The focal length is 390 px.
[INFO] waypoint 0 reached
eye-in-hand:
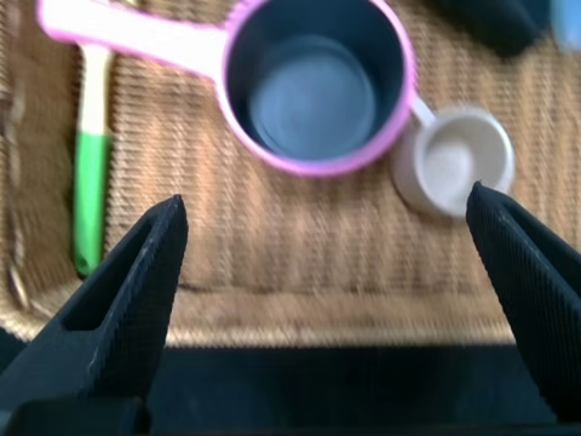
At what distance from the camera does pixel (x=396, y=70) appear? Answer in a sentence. That's 18.8 cm.
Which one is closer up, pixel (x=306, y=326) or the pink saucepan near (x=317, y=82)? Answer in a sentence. That would be pixel (x=306, y=326).
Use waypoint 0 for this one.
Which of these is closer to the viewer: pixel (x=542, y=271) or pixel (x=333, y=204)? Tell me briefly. Going with pixel (x=542, y=271).
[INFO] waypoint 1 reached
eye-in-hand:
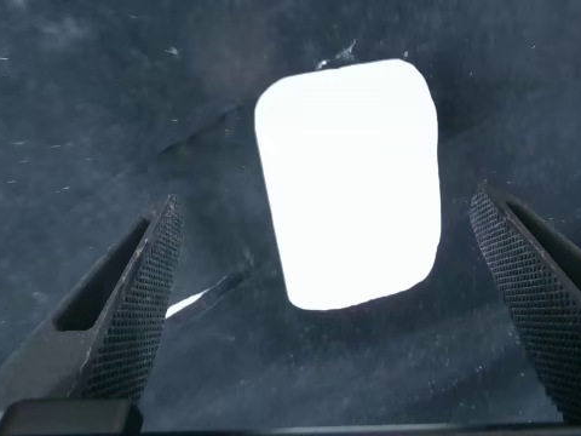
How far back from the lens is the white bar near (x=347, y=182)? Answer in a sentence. I'd say 13.0 cm.
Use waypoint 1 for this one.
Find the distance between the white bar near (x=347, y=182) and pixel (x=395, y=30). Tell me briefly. Roughly 5.5 cm in a straight line.
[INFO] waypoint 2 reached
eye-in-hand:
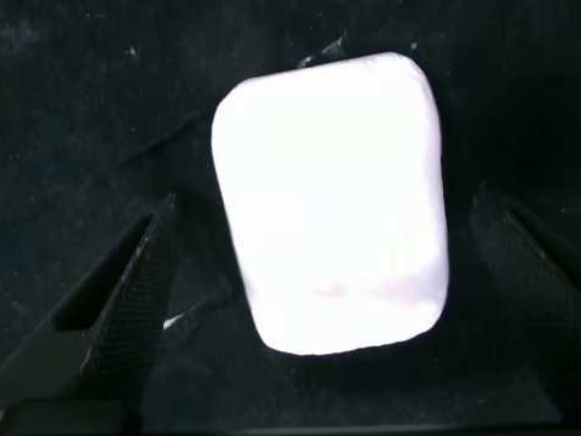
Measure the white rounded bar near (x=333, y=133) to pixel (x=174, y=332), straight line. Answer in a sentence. I'd say 9.3 cm.
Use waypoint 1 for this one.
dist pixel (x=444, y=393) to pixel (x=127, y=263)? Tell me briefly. About 17.5 cm apart.
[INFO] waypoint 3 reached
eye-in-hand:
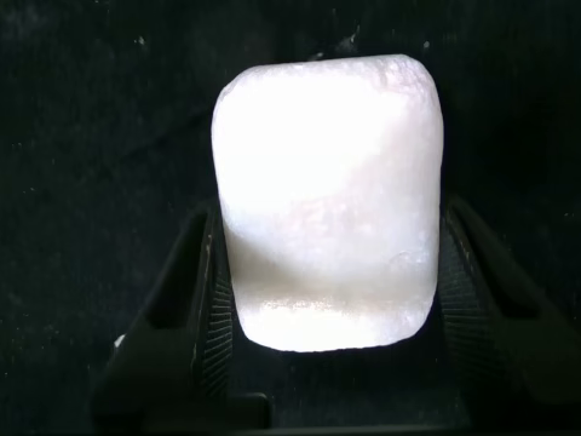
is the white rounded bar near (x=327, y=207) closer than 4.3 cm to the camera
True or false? false
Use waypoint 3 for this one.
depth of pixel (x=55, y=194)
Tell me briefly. Depth: 12.6 cm.
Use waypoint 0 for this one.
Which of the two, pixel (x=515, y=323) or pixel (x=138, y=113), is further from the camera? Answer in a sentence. The more distant is pixel (x=138, y=113).
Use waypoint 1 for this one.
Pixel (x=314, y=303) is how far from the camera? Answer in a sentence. It's roughly 14.6 cm from the lens.
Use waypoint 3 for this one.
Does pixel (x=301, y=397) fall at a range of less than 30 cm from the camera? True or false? true
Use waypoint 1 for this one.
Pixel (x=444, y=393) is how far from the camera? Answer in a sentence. It's about 19.5 cm away.
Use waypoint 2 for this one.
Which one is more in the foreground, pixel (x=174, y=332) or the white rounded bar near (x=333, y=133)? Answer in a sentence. The closer one is the white rounded bar near (x=333, y=133).
